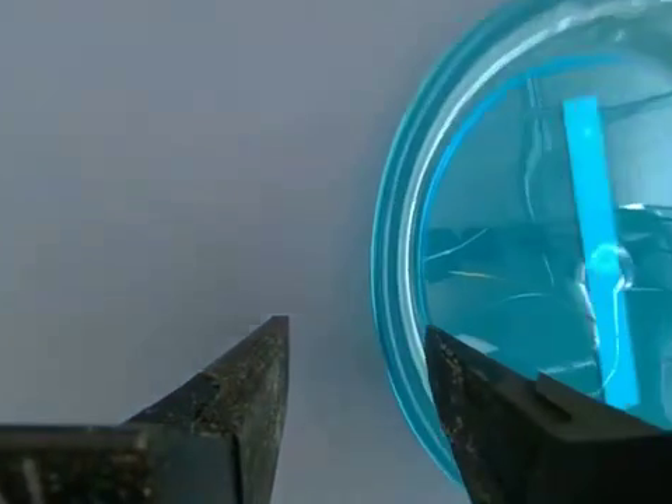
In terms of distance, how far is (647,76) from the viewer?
0.440ft

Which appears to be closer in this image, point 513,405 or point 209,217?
point 513,405

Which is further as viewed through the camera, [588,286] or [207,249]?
[588,286]

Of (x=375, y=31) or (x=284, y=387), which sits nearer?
(x=284, y=387)

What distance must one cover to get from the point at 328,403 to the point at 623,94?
0.390 feet

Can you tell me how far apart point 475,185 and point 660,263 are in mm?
61

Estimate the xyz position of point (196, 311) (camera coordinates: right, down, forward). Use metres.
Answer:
(-0.034, 0.014, 0.107)

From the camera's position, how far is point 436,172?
0.123 meters

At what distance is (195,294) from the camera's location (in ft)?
0.350

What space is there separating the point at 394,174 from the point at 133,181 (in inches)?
2.54

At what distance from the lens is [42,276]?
9.8 centimetres

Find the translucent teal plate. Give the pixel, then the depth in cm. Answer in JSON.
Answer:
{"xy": [571, 240], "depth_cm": 13.1}

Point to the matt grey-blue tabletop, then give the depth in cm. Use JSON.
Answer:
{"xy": [67, 167], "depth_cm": 9.9}

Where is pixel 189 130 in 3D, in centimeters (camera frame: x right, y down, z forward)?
(-3.5, -2.9, 10.6)

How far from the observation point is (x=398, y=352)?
120 millimetres

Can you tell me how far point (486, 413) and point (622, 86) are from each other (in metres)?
0.108

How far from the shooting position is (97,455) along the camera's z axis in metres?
0.035

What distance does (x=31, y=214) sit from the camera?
3.81 inches

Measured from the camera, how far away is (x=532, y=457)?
2.50 inches
